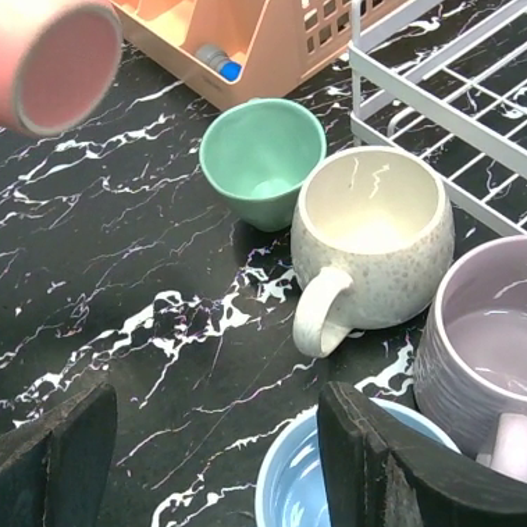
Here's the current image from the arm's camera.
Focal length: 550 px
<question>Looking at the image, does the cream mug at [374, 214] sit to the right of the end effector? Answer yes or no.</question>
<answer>Yes.</answer>
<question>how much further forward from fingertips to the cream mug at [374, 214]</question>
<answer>Roughly 18.1 cm.</answer>
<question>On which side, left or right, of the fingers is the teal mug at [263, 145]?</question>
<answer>Right.</answer>
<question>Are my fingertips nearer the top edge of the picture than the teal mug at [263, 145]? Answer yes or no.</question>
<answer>No.</answer>
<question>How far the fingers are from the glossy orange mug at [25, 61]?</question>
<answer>Roughly 13.1 cm.</answer>
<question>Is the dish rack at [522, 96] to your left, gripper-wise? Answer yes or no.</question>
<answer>No.</answer>
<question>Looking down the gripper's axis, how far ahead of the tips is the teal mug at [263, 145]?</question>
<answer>Roughly 28.6 cm.</answer>
